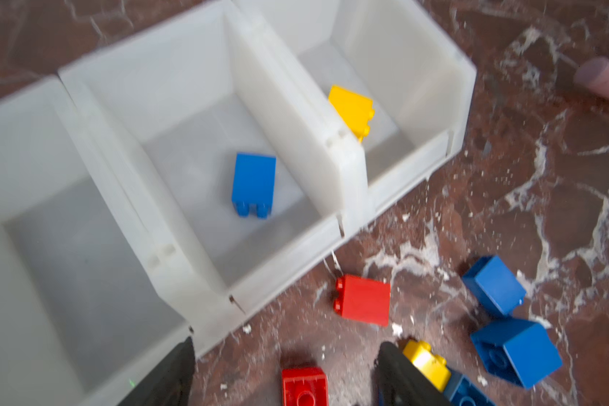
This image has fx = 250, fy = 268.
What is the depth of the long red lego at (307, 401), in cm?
18.2
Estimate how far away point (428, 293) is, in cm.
22.0
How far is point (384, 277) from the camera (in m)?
0.220
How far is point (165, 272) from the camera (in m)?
0.129
